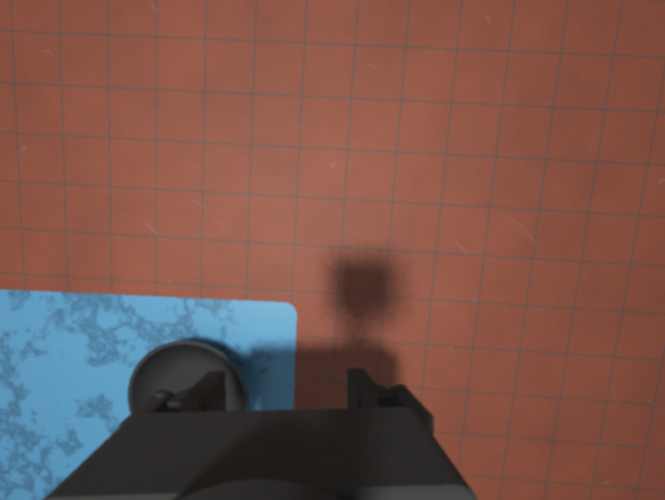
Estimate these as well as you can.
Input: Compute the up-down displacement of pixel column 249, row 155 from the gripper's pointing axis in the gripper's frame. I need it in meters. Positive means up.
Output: +0.152
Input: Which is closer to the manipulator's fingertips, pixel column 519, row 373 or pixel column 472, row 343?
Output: pixel column 472, row 343
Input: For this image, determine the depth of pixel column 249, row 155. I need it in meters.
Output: 0.215
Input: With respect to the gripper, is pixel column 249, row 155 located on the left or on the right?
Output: left
